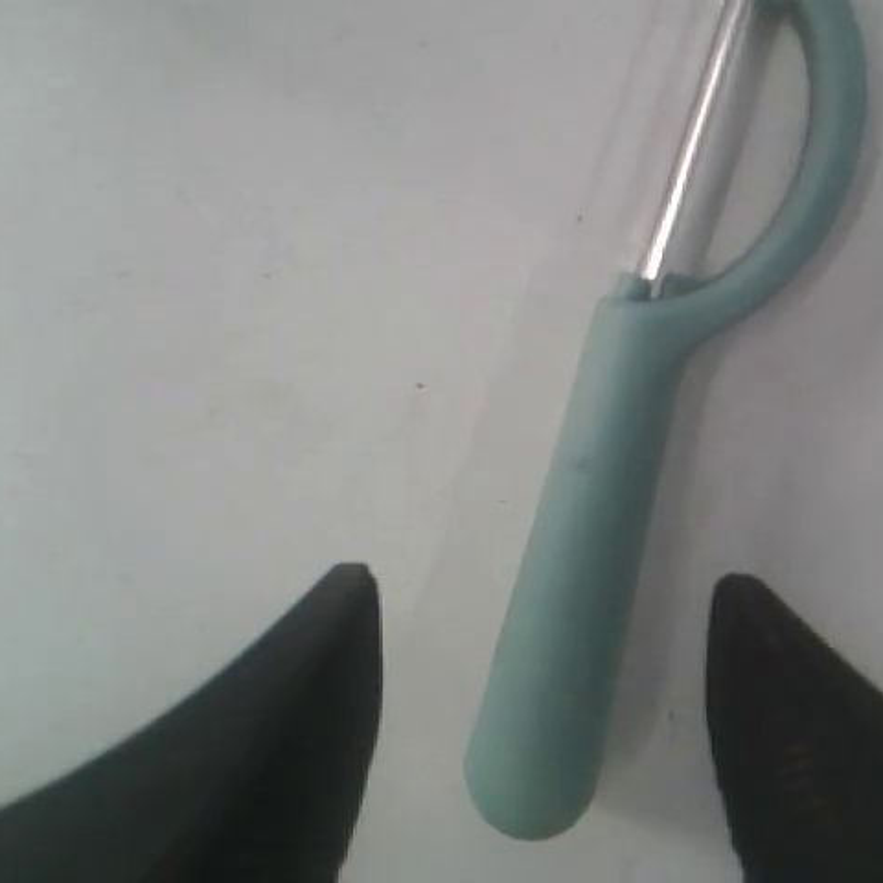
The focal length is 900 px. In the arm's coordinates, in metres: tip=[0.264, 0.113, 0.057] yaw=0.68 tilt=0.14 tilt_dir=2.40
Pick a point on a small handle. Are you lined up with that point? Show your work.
Small handle: at (534, 755)
Spot straight below the gripper: (543, 533)
Offset right in the picture ≈ 0.000 m
Offset up in the picture ≈ -0.037 m
Picture right, in the arm's axes = (cos(yaw), sin(yaw)) = (cos(0.68), sin(0.68)) = (0.778, 0.629)
Picture up, in the arm's axes = (-sin(yaw), cos(yaw)) = (-0.629, 0.778)
Move = offset right * picture right + offset up * picture up = 0.000 * (0.778, 0.629) + (-0.037) * (-0.629, 0.778) = (0.023, -0.029) m
Target = tip + move = (0.264, 0.113) + (0.023, -0.029) = (0.287, 0.084) m
Length of the move = sqrt(0.023^2 + (-0.029)^2) = 0.037 m
Lined up (within 0.02 m)? 0.037 >= 0.02, so no
